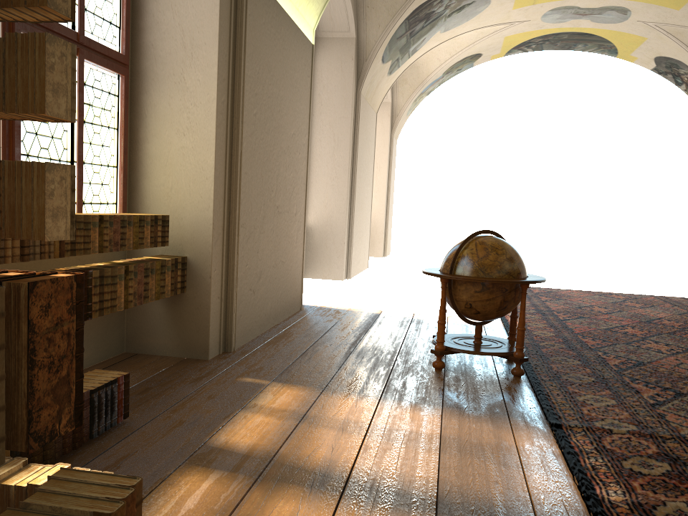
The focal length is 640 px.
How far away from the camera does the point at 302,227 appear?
31.4 ft

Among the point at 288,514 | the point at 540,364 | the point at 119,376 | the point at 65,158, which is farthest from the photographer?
the point at 540,364

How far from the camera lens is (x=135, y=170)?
636 cm

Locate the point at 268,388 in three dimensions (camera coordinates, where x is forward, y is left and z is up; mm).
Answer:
(5488, 656, -1129)

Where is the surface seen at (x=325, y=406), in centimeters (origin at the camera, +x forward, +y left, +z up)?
(505, 15, -119)

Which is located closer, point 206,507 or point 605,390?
point 206,507

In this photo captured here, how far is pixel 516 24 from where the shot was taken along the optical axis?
61.8 ft

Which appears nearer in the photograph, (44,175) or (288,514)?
(44,175)

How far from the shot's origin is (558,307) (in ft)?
37.4

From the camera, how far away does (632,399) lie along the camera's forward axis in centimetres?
562

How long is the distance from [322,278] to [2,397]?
12.2 m

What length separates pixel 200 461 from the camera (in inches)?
151

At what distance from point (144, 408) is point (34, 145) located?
7.18ft

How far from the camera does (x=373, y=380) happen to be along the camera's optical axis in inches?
232

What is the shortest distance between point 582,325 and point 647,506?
21.0 feet

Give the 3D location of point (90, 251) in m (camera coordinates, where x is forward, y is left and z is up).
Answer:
(4.64, 1.85, 0.05)

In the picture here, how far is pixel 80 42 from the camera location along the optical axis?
17.5ft

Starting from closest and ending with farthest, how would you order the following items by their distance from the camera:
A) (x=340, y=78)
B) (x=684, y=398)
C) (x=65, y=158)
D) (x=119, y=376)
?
(x=119, y=376) < (x=65, y=158) < (x=684, y=398) < (x=340, y=78)

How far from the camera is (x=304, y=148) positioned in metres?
9.39

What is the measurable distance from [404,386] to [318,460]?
77.0 inches

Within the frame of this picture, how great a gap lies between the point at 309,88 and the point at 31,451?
26.3ft

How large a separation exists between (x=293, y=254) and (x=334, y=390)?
3.87 metres

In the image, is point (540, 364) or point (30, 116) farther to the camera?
point (540, 364)
